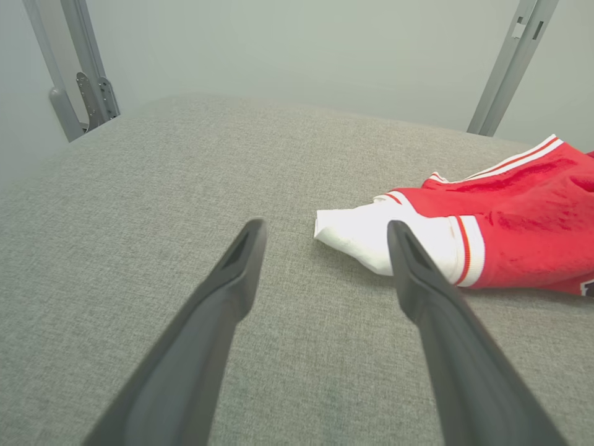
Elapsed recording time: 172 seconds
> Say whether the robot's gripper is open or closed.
It's open.
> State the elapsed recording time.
172 seconds
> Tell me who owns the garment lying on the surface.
The photo can't show who owns it.
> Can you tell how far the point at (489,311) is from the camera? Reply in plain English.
Estimated at 18.7 cm.
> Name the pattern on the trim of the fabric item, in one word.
Striped
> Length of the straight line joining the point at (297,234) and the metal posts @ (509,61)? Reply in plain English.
About 68.7 cm.
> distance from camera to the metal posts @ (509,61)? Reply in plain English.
Somewhere near 59.7 cm.
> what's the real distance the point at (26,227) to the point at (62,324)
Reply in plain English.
10.2 cm
